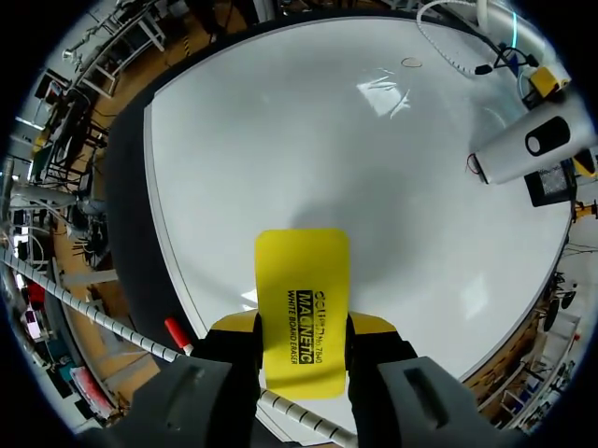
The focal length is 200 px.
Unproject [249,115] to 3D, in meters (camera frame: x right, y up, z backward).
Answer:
(-0.056, 0.119, -0.176)

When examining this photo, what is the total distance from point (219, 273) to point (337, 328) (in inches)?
4.89

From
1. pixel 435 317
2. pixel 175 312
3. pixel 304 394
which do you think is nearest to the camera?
pixel 304 394

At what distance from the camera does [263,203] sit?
169mm

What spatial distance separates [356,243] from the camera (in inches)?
6.38

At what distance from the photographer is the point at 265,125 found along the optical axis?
0.174 metres

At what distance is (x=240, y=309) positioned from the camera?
16.5 centimetres

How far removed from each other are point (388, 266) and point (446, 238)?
0.227 ft

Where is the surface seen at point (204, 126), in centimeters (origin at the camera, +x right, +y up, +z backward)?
(-11.2, 11.5, -17.9)

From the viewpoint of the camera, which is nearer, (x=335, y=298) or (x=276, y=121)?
(x=335, y=298)

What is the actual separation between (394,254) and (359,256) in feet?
0.108

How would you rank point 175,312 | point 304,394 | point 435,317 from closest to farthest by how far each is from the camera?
point 304,394
point 435,317
point 175,312

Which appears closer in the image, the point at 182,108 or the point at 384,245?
the point at 384,245

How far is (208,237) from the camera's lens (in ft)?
0.561

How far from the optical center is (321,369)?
0.289 feet

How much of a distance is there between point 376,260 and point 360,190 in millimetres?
62

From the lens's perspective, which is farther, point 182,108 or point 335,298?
point 182,108

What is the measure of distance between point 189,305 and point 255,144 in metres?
0.177

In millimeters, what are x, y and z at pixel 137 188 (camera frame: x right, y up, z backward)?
(-216, 53, -184)

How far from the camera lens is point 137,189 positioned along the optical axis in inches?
7.24

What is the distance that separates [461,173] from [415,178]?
6.7 cm

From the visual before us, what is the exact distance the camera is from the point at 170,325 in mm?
167

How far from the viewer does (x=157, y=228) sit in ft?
0.579
